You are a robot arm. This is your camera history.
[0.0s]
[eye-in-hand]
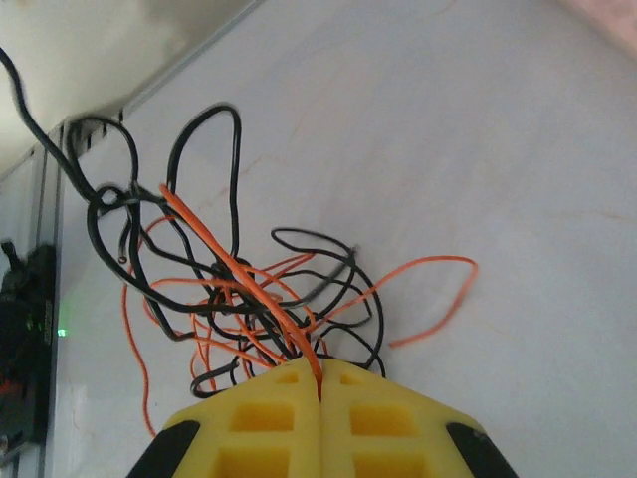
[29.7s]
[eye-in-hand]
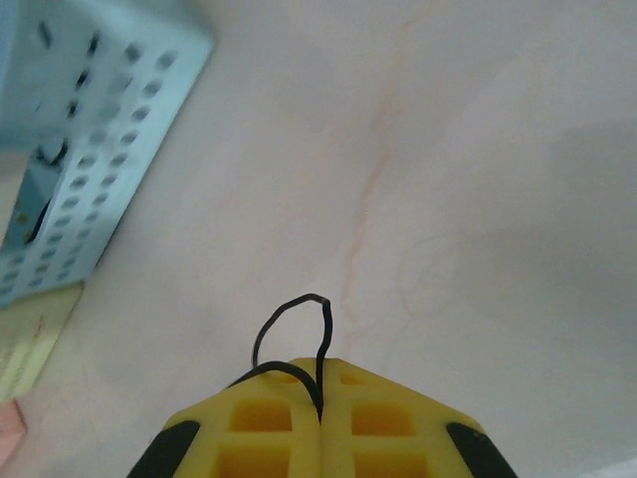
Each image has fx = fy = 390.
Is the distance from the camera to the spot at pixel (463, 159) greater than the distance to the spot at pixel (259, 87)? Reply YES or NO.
NO
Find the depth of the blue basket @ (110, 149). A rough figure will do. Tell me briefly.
18 centimetres.
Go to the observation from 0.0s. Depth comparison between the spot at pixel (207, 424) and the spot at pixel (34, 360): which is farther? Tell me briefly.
The spot at pixel (34, 360) is farther.
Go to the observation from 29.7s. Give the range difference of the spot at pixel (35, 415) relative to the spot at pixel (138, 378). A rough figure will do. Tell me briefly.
13 centimetres more distance.
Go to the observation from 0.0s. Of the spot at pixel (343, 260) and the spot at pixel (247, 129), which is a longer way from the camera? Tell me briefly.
Probably the spot at pixel (247, 129).
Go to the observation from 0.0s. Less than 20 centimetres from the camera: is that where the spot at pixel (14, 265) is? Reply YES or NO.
NO
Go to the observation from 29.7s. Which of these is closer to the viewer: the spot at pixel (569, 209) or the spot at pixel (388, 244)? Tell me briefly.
The spot at pixel (569, 209) is closer to the camera.
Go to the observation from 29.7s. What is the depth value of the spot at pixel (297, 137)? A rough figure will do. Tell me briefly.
Estimated at 16 centimetres.
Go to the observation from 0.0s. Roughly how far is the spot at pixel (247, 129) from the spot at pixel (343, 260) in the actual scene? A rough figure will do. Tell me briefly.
Somewhere around 16 centimetres.
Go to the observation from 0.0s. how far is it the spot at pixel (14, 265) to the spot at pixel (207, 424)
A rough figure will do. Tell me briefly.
I get 42 centimetres.
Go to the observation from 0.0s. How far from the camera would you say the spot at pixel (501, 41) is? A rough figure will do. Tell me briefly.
24 centimetres.
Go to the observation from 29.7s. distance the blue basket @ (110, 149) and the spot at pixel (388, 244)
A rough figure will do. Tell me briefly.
14 centimetres or so.
